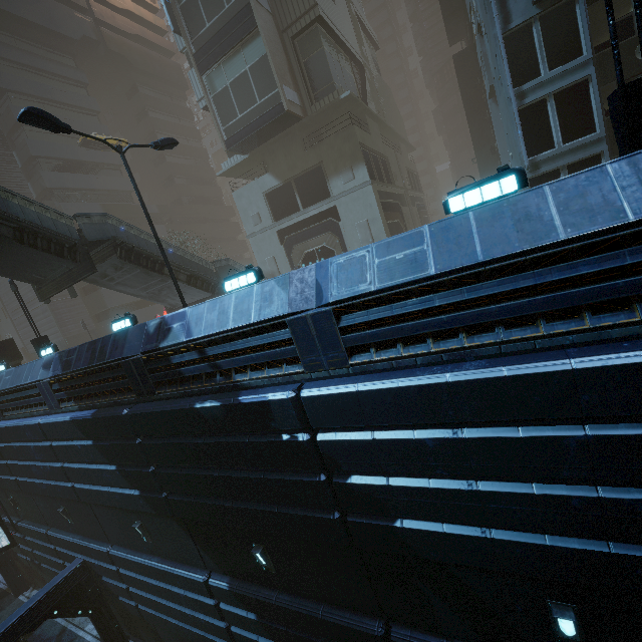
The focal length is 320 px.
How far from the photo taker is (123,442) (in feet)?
31.7

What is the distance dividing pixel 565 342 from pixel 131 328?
10.3 m

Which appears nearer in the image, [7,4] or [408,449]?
[408,449]

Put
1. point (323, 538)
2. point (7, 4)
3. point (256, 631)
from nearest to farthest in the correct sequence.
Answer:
point (323, 538) → point (256, 631) → point (7, 4)

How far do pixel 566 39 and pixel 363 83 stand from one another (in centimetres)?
1930

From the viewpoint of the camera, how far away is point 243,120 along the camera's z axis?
23078 millimetres

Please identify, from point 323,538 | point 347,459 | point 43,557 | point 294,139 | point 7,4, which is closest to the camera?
point 347,459

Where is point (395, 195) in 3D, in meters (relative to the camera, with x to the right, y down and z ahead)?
(6.85, -11.54, 29.42)

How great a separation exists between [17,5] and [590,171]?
166ft

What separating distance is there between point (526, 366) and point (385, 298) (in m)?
2.17

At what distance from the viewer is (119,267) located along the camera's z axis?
16.1 metres

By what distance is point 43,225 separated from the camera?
12430 millimetres

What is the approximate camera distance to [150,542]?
1146cm

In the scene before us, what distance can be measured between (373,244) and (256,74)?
896 inches

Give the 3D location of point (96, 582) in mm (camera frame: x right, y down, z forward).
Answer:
(-10417, 12141, 14914)

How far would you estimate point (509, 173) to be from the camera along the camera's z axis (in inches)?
211

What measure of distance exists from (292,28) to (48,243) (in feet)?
70.8

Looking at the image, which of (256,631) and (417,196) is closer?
(256,631)

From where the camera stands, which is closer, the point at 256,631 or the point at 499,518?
the point at 499,518

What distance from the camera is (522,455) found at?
4598mm

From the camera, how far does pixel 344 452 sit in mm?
6016

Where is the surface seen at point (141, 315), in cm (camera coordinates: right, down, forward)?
(-1947, -60, 3491)

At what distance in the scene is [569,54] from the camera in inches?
517
